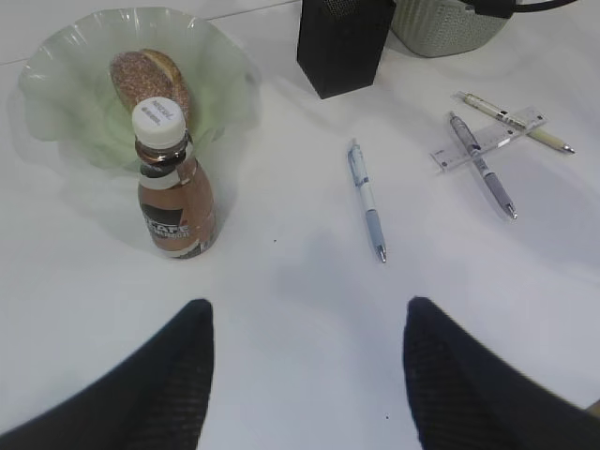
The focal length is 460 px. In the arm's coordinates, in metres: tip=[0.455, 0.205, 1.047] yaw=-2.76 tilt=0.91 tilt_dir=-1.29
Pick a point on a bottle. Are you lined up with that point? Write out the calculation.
Bottle: at (173, 192)
Where the gripper would land, going straight down: (259, 433)
Error right in the picture ≈ -0.075 m
Error up in the picture ≈ 0.148 m
Picture right, in the arm's axes = (cos(yaw), sin(yaw)) = (cos(-2.76), sin(-2.76)) = (-0.928, -0.372)
Picture up, in the arm's axes = (-sin(yaw), cos(yaw)) = (0.372, -0.928)
Move = error right · picture right + error up · picture up = -0.075 · (-0.928, -0.372) + 0.148 · (0.372, -0.928) = (0.125, -0.109) m
Goal = tip + move = (0.455, 0.205) + (0.125, -0.109) = (0.580, 0.096) m
Length of the move = √(0.125² + (-0.109)²) = 0.166 m
Lined up (within 0.02 m)? 0.166 ≥ 0.02, so no
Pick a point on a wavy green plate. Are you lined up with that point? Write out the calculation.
Wavy green plate: at (73, 105)
Where the gripper would land, going straight down: (259, 433)
Error right in the picture ≈ -0.207 m
Error up in the picture ≈ 0.301 m
Picture right, in the arm's axes = (cos(yaw), sin(yaw)) = (cos(-2.76), sin(-2.76)) = (-0.928, -0.372)
Picture up, in the arm's axes = (-sin(yaw), cos(yaw)) = (0.372, -0.928)
Move = error right · picture right + error up · picture up = -0.207 · (-0.928, -0.372) + 0.301 · (0.372, -0.928) = (0.304, -0.202) m
Goal = tip + move = (0.455, 0.205) + (0.304, -0.202) = (0.759, 0.003) m
Length of the move = √(0.304² + (-0.202)²) = 0.365 m
Lined up (within 0.02 m)? 0.365 ≥ 0.02, so no
